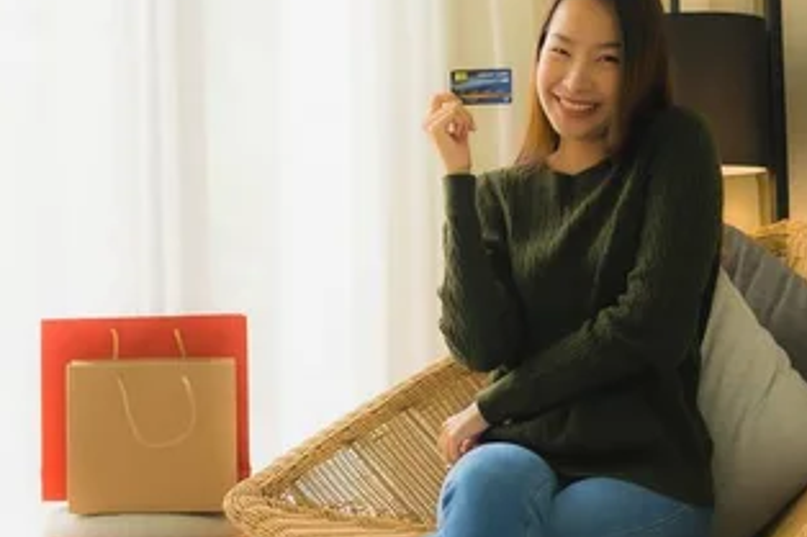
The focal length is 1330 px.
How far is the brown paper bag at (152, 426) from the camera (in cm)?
204.7
